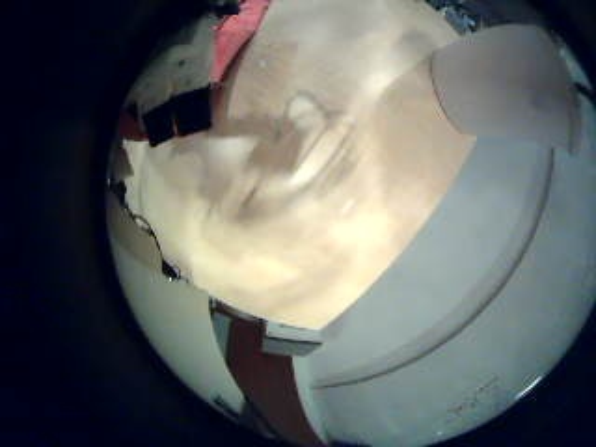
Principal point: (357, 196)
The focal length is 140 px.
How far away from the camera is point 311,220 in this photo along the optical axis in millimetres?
173

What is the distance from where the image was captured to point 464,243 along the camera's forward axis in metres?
0.493

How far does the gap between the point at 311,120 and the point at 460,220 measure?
27.50 inches

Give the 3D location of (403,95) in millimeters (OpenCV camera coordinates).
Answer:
(60, -133, 154)

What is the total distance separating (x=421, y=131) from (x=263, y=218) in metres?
0.243

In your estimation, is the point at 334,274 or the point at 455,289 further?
the point at 455,289

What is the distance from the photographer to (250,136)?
12.0 cm

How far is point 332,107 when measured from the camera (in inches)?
5.39

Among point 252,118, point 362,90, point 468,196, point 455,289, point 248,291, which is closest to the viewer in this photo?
point 252,118

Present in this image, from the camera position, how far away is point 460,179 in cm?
63.4

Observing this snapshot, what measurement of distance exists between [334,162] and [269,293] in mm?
250

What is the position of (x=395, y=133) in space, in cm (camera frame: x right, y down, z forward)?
(4.9, -8.2, 16.8)

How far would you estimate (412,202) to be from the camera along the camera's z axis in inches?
8.34

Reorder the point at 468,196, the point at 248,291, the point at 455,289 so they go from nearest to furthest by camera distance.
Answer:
1. the point at 248,291
2. the point at 455,289
3. the point at 468,196

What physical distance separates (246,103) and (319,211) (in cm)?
15.4

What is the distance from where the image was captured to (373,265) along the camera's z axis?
0.764 ft

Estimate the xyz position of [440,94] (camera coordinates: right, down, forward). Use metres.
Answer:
(0.121, -0.151, 0.155)

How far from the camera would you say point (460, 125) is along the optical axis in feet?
0.569

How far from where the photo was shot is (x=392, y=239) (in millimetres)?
224

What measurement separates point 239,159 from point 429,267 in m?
0.744

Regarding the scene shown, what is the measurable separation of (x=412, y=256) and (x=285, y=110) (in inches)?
30.15

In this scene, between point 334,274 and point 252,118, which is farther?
point 334,274

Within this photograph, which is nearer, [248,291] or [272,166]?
[272,166]
